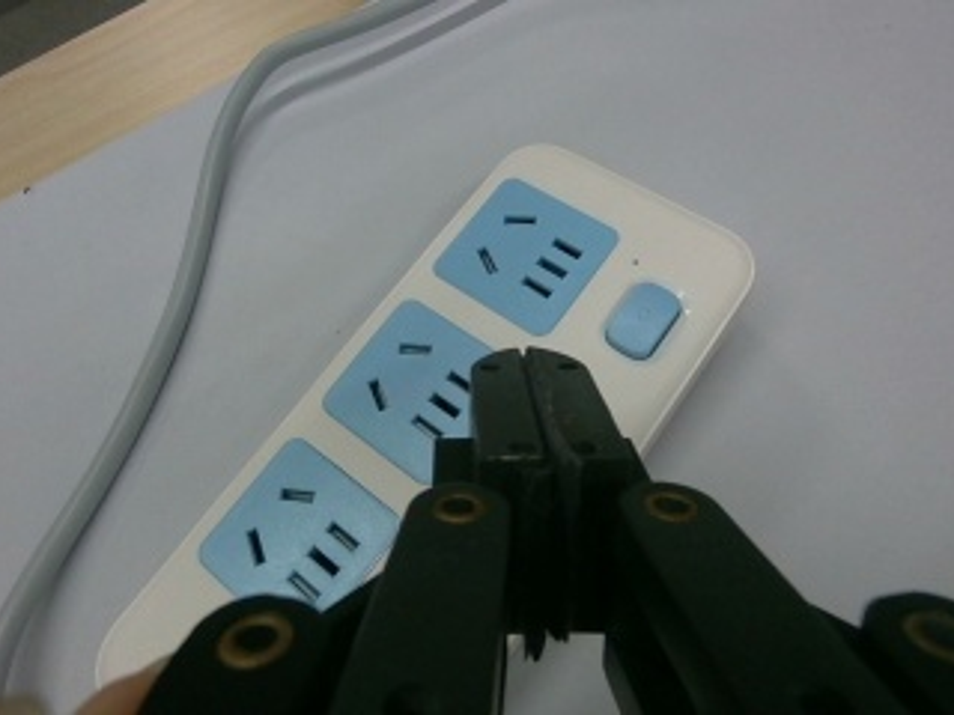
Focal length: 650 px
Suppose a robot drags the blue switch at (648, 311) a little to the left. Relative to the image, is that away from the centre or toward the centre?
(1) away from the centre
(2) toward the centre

2

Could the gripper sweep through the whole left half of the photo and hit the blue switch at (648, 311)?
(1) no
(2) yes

1

